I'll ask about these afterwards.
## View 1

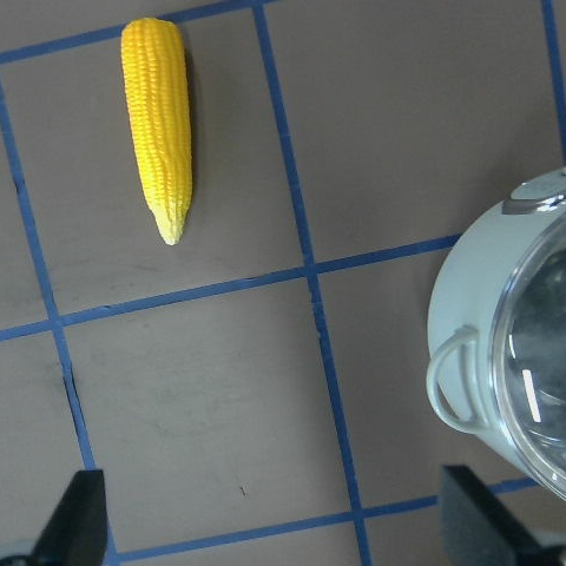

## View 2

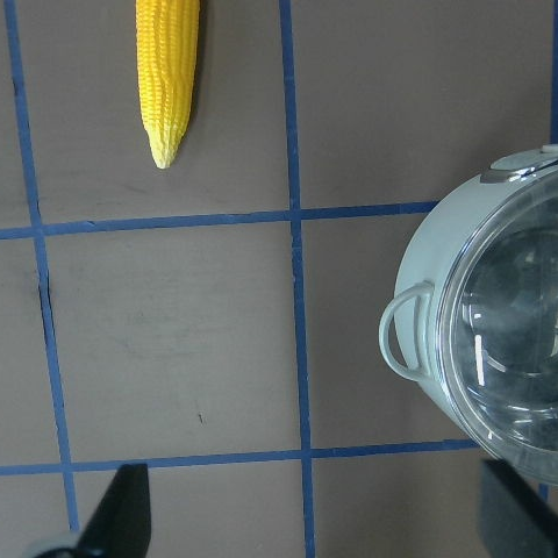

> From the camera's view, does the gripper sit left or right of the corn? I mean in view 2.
right
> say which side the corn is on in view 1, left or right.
left
